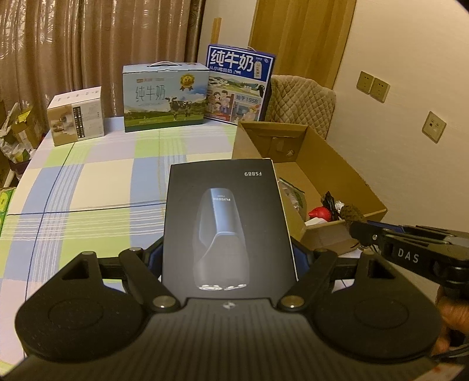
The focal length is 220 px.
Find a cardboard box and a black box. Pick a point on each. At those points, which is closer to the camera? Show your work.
Cardboard box: at (163, 94), depth ≈ 61.3 cm
Black box: at (227, 246), depth ≈ 12.2 cm
Comparison: 12.2 < 61.3
Closer to the camera: black box
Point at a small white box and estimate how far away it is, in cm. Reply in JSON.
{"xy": [74, 114], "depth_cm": 50.5}
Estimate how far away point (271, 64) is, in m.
0.61
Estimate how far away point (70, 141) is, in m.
0.55
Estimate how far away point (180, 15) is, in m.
1.09
